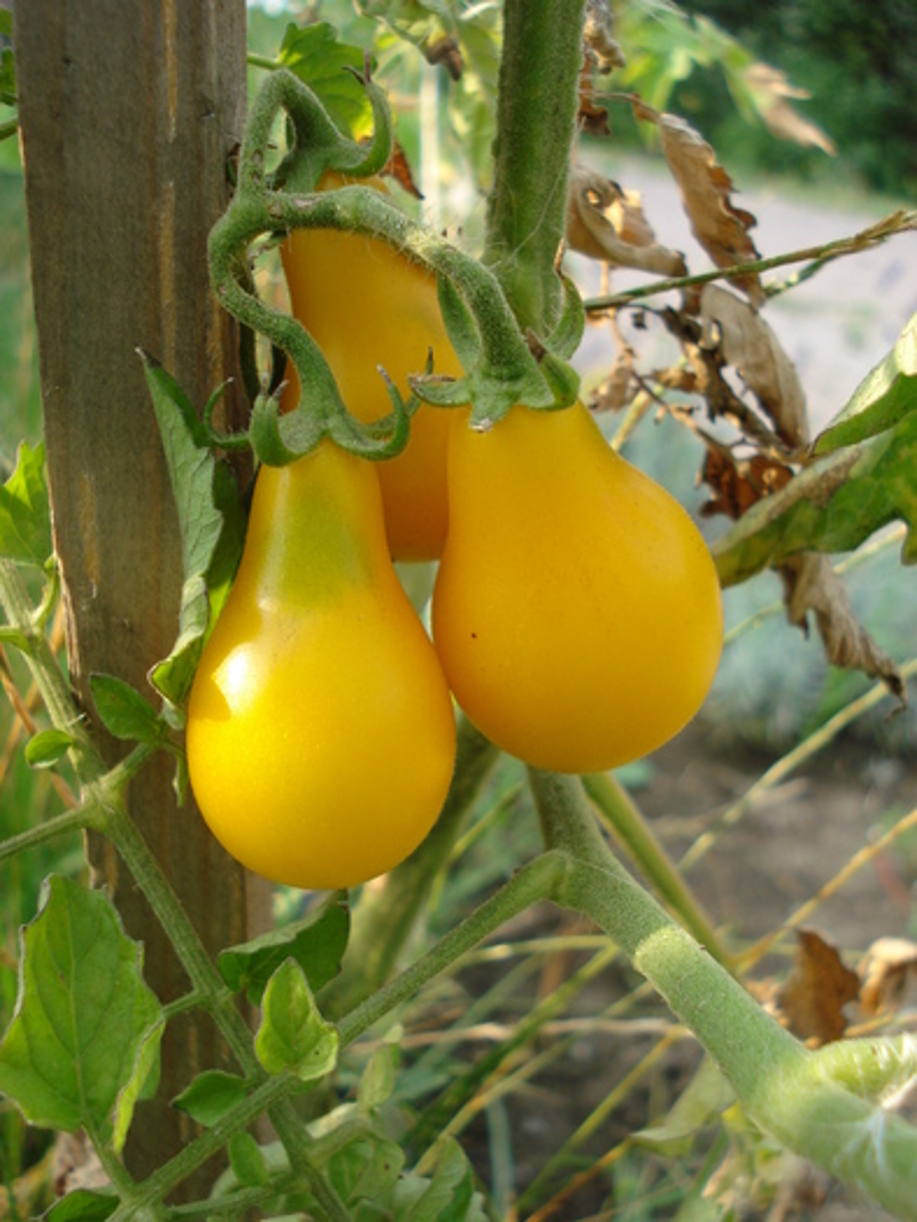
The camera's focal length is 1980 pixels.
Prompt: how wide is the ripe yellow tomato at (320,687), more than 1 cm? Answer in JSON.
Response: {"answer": true}

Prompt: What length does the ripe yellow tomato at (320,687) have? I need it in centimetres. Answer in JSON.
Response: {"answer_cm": 4.7}

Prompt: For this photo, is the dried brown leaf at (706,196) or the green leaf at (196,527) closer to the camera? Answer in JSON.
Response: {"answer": "green leaf"}

